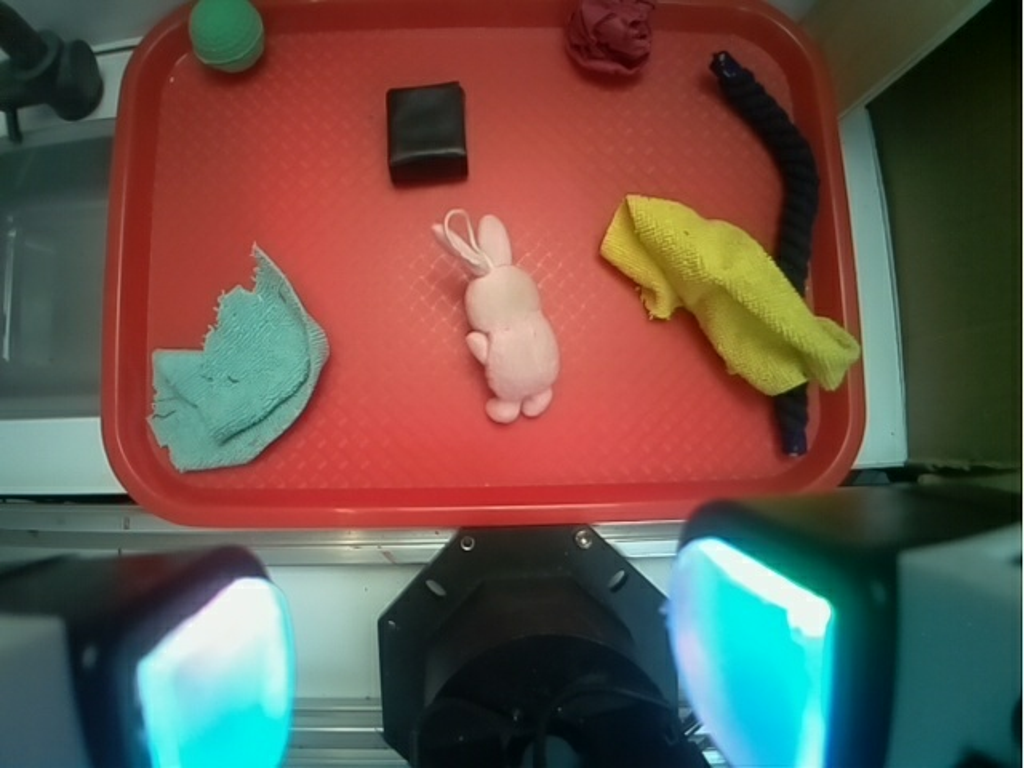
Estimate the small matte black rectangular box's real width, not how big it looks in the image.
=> about 4.0 centimetres
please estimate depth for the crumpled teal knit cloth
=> about 27.0 centimetres
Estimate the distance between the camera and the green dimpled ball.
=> about 27.0 centimetres
